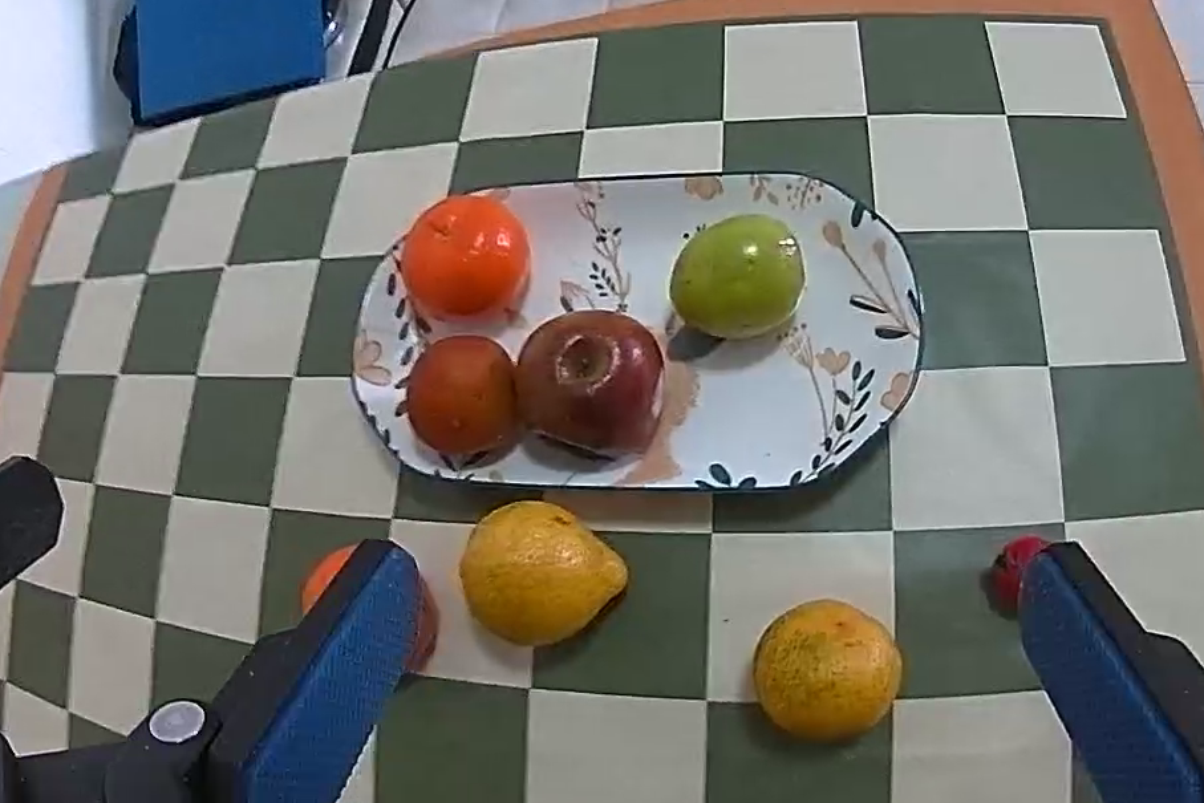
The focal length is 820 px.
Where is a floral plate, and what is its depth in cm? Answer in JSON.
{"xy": [755, 416], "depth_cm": 37.1}
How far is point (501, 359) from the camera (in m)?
0.354
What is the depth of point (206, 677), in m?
0.354
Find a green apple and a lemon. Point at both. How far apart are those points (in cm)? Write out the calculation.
Green apple: pixel (740, 271), depth ≈ 35.2 cm
Lemon: pixel (534, 571), depth ≈ 31.0 cm
Offset across the image ≈ 14.6 cm
Depth offset = 35.2 − 31.0 = 4.2 cm
Distance = √(offset across the image² + depth offset²) = √(14.6² + 4.2²) = 15.2 cm
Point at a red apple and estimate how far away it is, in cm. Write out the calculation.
Pixel: (586, 366)
Edge pixels: (517, 375), (658, 388)
Apparent span = √((658 − 517)² + (388 − 375)²) = 142 px
Real span ≈ 6.0 cm
Distance from the camera = focal length × real span / apparent span = 820 × 6.0 / 142 = 34.6 cm
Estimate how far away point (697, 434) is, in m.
0.370
